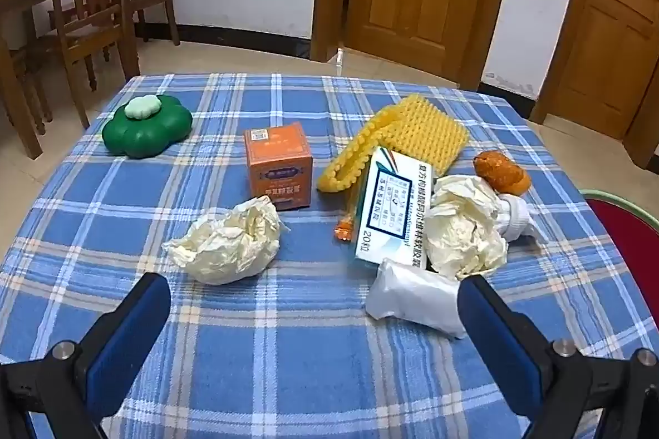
Using clock directions with 12 straight ahead, is the glossy green flower-shaped box seen at (132,137) nearer 9 o'clock or 3 o'clock for someone behind the camera facing the same way?
Answer: 9 o'clock
Which side should I shove the glossy green flower-shaped box seen at (132,137) from, left or right, so it slides out of the frame across the closer side edge?
Answer: right
